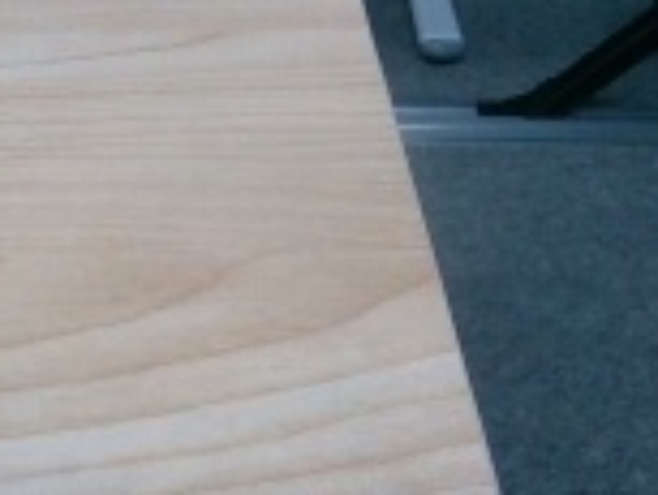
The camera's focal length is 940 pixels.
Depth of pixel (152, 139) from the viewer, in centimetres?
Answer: It's roughly 22.3 centimetres from the lens.
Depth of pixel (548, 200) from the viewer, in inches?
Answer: Depth: 48.3 inches.
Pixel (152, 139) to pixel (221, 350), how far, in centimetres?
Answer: I'd say 7.2 centimetres.
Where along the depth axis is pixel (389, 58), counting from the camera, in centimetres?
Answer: Approximately 148.2 centimetres.
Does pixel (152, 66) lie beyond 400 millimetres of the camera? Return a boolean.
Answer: False
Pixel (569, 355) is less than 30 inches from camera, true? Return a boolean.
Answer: False
